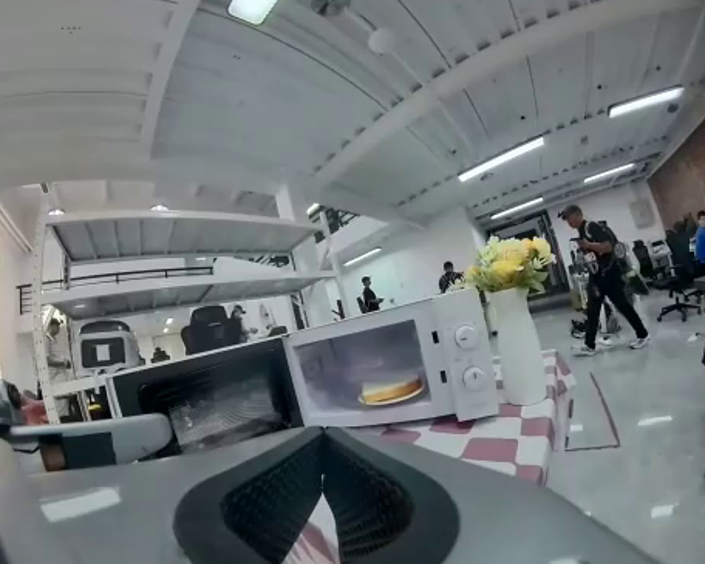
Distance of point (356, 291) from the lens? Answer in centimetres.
That's 540.1 cm.
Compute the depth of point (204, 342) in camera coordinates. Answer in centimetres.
Approximately 156.6 cm.
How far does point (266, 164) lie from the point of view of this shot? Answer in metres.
About 2.429 m from the camera.
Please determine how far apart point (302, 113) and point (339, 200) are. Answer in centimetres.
Estimated: 144.8 cm.
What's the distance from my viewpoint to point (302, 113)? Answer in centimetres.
Depth: 194.2 cm.
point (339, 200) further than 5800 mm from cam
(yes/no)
No
